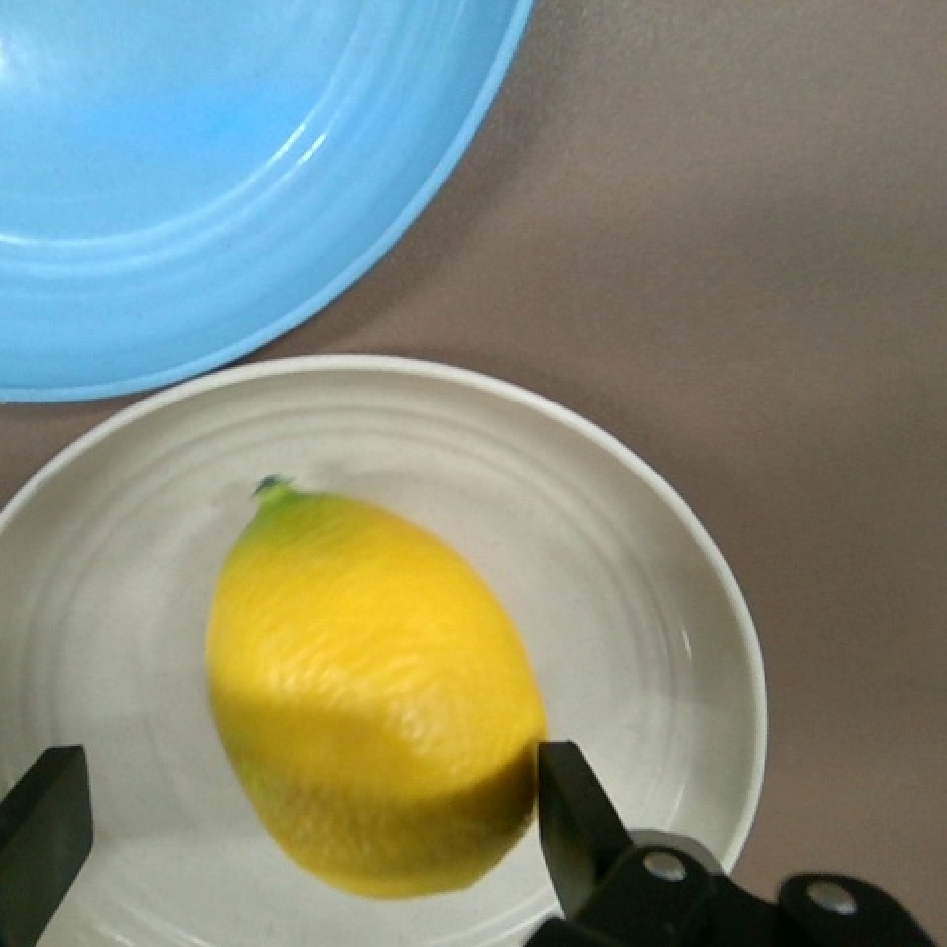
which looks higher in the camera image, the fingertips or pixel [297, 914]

the fingertips

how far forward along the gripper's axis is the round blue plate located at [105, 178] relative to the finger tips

0.008 metres

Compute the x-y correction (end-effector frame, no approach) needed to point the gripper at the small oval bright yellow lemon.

0.012 metres to the right, 0.024 metres up

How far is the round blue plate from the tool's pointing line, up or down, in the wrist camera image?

0.122 metres up

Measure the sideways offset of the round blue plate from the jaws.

0.043 metres to the left

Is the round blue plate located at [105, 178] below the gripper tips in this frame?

no

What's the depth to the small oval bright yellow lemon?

0.139 metres

